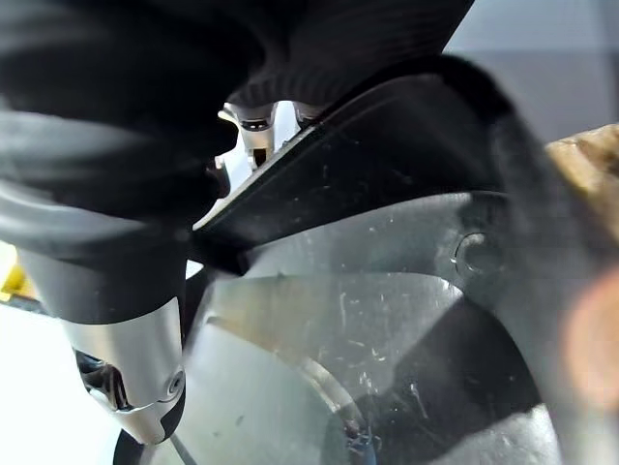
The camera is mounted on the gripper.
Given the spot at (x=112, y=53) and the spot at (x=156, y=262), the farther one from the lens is the spot at (x=156, y=262).
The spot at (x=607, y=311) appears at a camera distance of 7.1 cm.
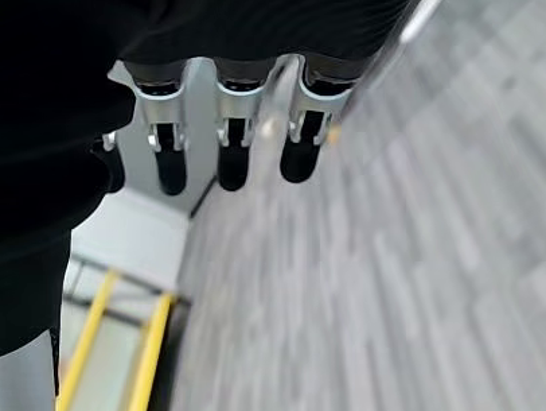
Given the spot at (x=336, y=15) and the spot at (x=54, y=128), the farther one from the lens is the spot at (x=336, y=15).
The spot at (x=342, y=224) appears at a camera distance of 122.5 cm.
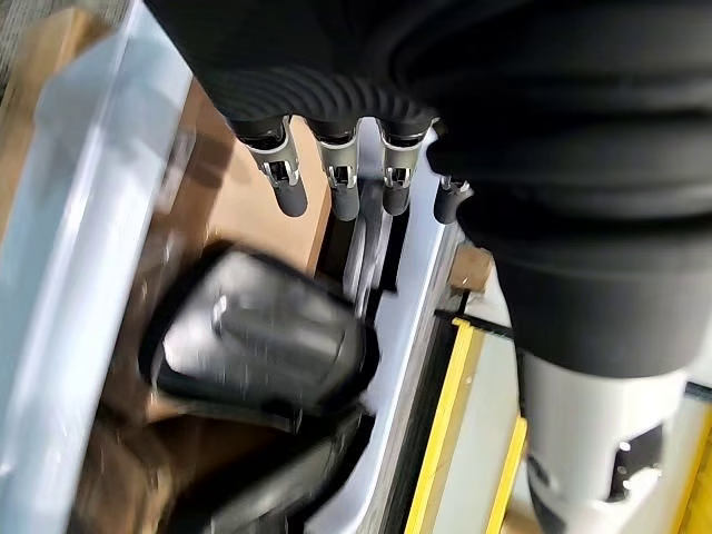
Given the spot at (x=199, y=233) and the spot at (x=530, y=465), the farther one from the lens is the spot at (x=199, y=233).
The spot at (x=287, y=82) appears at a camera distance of 7.9 cm.
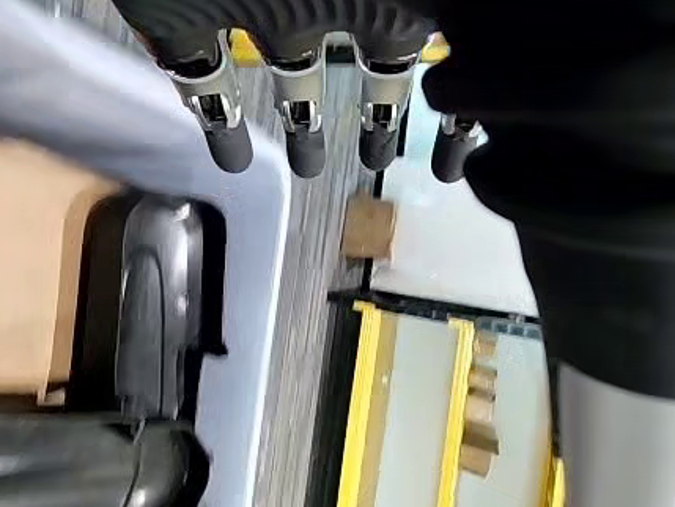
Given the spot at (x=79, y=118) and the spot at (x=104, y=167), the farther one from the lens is the spot at (x=104, y=167).
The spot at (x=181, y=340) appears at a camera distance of 38.3 cm.
